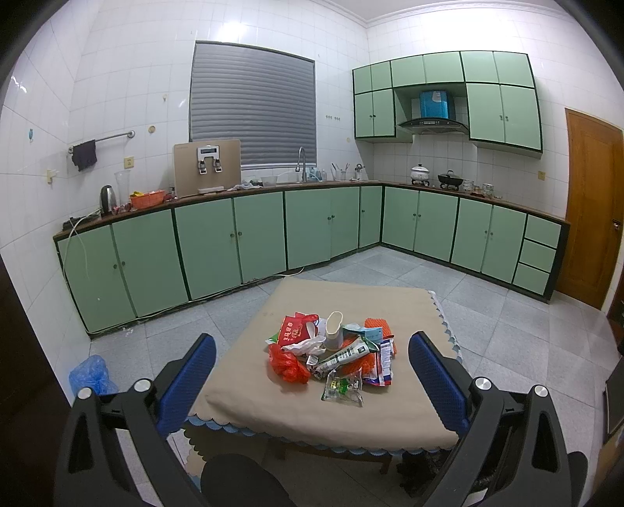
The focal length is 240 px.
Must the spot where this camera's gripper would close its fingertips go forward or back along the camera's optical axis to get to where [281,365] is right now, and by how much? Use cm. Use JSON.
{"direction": "forward", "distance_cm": 30.6}

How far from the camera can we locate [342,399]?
1.322 feet

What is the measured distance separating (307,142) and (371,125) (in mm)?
863

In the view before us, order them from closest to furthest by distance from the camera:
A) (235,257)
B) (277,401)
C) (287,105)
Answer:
(277,401), (235,257), (287,105)

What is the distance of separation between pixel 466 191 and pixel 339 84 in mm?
1991

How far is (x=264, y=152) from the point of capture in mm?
2113

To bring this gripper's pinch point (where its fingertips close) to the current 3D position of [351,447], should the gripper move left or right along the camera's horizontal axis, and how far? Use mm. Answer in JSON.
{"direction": "right", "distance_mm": 70}

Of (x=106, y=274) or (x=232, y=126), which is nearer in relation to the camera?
(x=106, y=274)

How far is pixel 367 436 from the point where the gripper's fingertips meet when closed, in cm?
34.0

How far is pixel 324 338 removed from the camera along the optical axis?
49.5cm

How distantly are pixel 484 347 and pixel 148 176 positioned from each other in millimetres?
2694

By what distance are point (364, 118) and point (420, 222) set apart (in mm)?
1484

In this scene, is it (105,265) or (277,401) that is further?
(105,265)

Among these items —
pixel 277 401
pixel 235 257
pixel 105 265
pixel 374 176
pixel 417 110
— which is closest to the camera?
pixel 277 401

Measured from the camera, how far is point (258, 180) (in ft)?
5.948

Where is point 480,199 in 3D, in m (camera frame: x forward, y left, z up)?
(1.734, -1.551, 0.609)

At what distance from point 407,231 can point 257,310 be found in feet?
6.017

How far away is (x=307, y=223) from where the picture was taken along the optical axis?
2050mm

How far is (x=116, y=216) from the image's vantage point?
1.082 m

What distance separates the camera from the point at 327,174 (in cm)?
266.8

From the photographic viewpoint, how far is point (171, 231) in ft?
4.437

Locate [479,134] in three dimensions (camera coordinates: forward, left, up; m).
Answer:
(1.570, -1.580, 1.230)

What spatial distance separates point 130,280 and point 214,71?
1.910 meters

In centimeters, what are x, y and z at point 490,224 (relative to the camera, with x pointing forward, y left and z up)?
(171.2, -163.6, 37.8)

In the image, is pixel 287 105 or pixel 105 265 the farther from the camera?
pixel 287 105

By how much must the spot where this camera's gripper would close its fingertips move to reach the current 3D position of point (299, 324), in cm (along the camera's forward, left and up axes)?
(42.4, 2.9, -10.5)

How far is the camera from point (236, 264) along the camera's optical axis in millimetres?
1745
